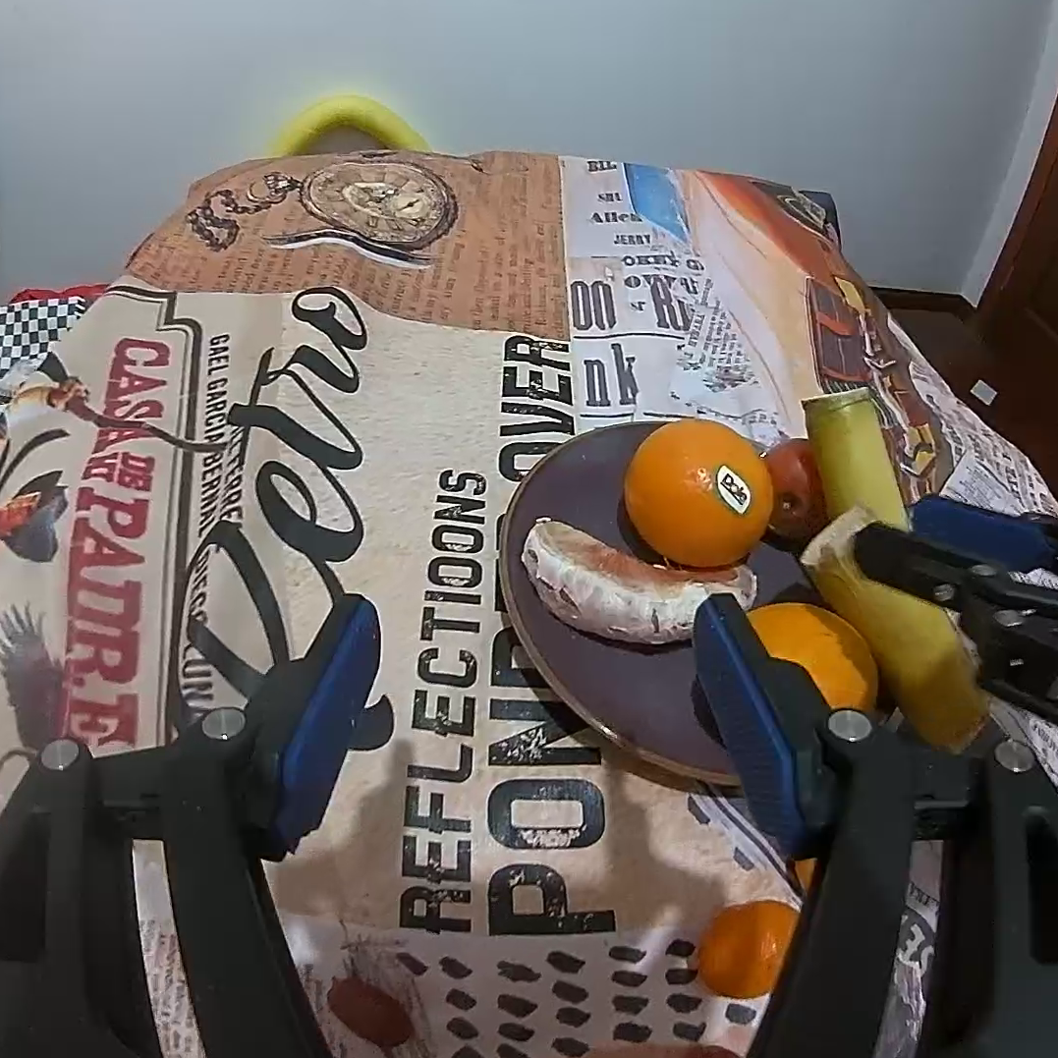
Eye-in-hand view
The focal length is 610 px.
**Question:** in the photo, does the orange near x=698, y=487 have to go down or up to get to the dark plate near x=634, y=696?
[1] down
[2] up
**Answer:** 1

**Question:** Quick one: the orange near x=698, y=487 wider than 9 cm?
[1] Yes
[2] No
**Answer:** 2

